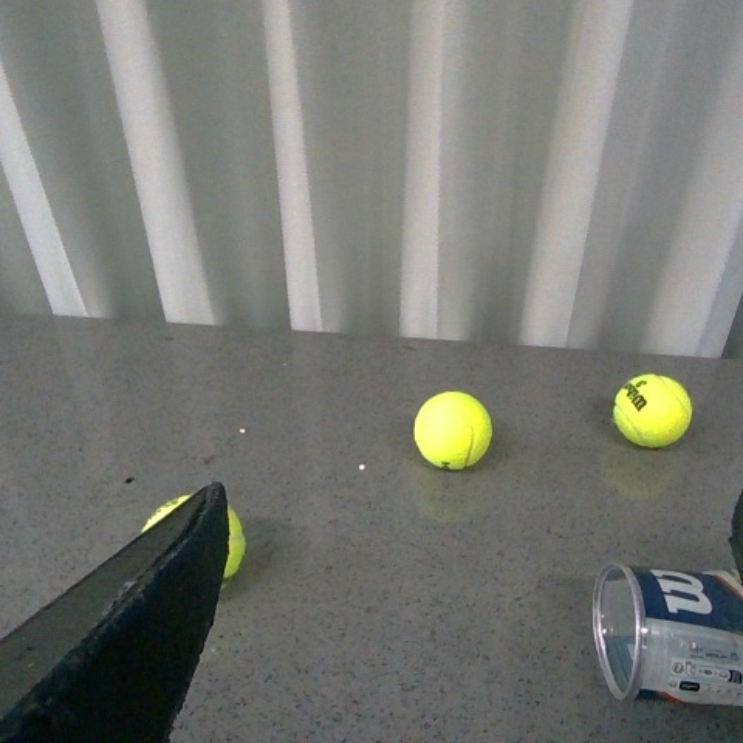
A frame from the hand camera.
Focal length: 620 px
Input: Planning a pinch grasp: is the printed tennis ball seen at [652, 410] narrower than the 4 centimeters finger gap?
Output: No
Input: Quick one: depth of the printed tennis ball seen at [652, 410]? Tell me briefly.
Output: The printed tennis ball seen at [652, 410] is at a depth of 0.557 meters.
